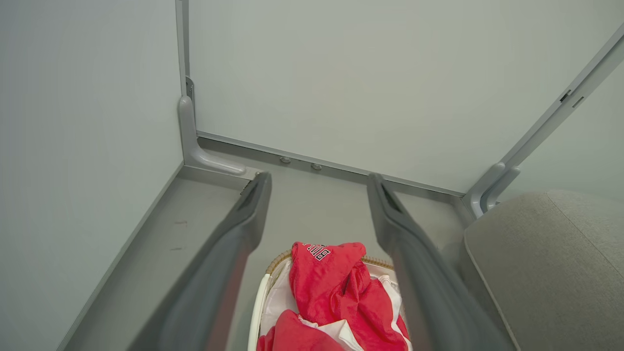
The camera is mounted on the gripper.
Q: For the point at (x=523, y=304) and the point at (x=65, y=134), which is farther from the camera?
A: the point at (x=523, y=304)
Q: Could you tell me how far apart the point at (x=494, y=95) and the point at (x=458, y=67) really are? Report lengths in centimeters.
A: approximately 14.8 centimeters
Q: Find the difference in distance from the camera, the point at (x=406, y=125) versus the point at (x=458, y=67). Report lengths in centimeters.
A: approximately 10.7 centimeters
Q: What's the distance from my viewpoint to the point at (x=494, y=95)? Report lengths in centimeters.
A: approximately 62.7 centimeters
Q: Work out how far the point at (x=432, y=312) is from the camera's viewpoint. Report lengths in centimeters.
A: approximately 5.5 centimeters
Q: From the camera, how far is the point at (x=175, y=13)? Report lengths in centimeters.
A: approximately 40.6 centimeters
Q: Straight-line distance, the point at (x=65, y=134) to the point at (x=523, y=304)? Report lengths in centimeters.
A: approximately 78.2 centimeters
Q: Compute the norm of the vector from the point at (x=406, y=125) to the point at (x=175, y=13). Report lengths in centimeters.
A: approximately 60.6 centimeters
